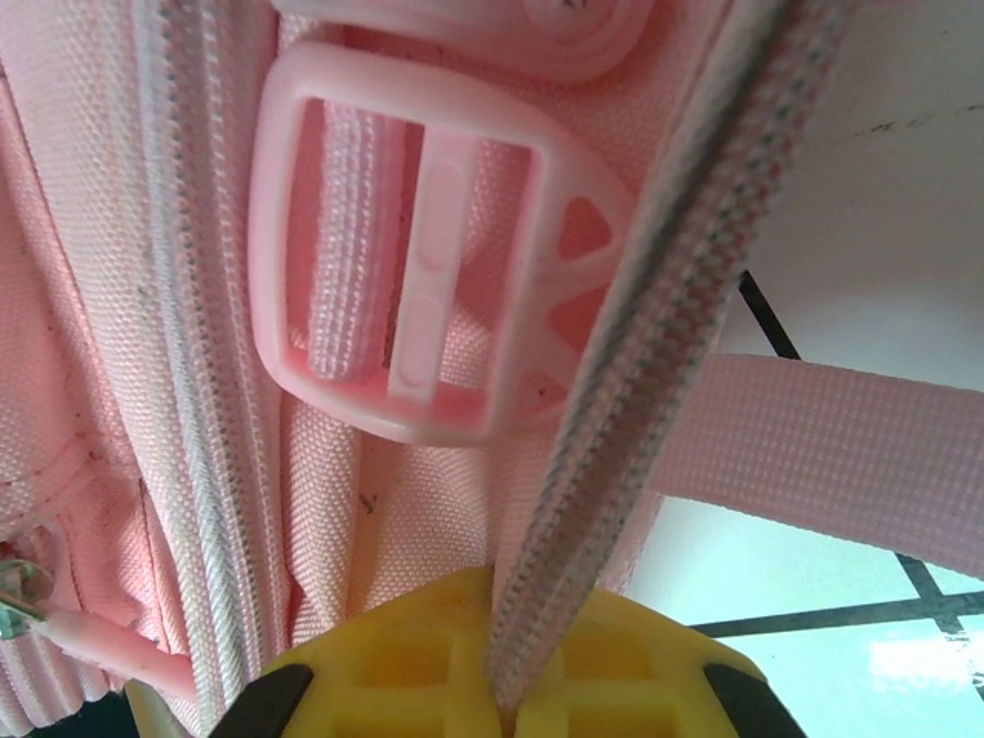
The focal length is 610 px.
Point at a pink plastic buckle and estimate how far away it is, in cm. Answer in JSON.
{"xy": [405, 403], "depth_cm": 8.0}
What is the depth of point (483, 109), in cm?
6.7
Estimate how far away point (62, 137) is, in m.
0.082
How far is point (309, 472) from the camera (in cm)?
9.2
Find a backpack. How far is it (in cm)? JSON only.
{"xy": [371, 277], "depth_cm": 7.7}
